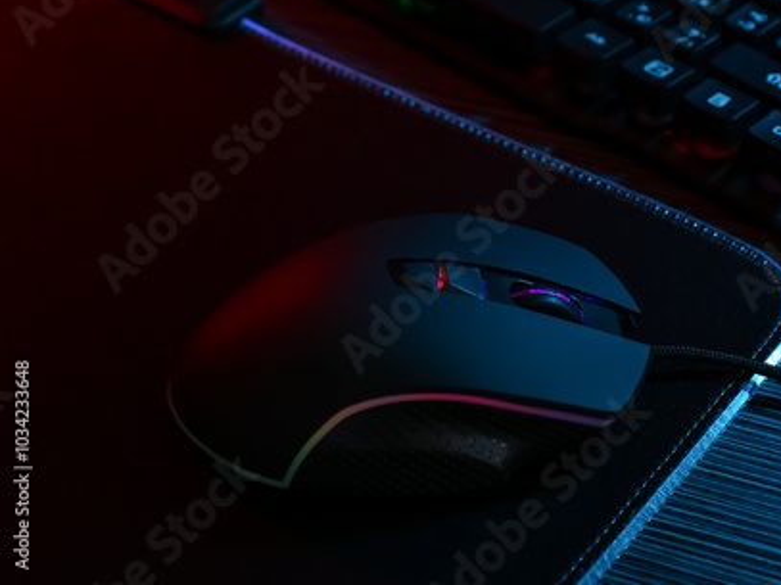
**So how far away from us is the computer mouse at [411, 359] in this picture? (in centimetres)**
34.8

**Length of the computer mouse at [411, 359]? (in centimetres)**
10.9

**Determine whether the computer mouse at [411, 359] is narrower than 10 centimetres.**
Yes

